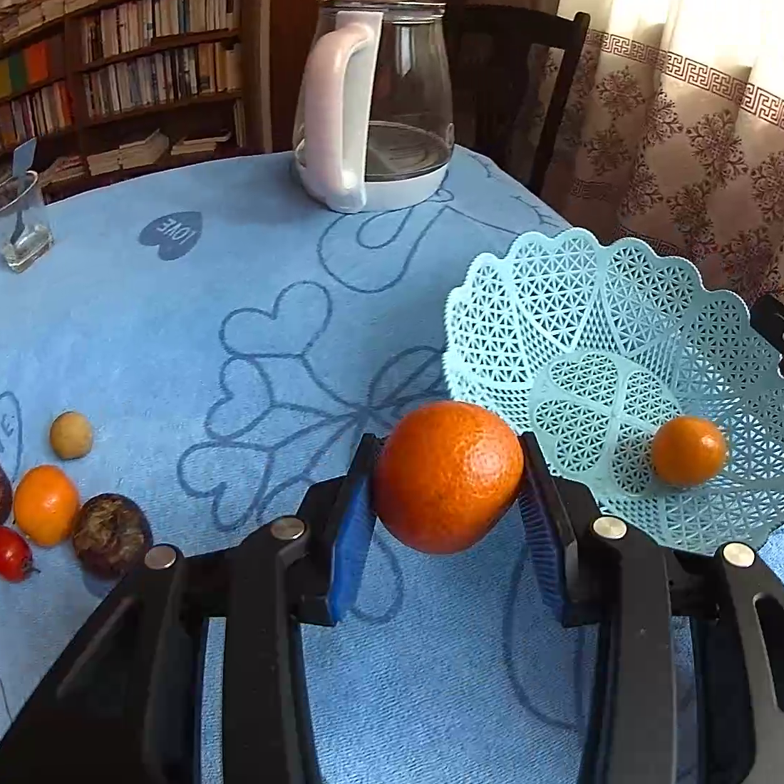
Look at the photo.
(1) how wide the round orange at (450, 465) is, in inches? Return JSON.
Solution: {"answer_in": 1.3}
(2) Give the depth of the bookshelf at (165, 57) relative to the camera. In inches, please. Return JSON.
Solution: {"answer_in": 47.7}
(3) Which of these is closer to the viewer: the dark brown fruit at (110, 529) or the round orange at (450, 465)? Return JSON.
Solution: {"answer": "round orange"}
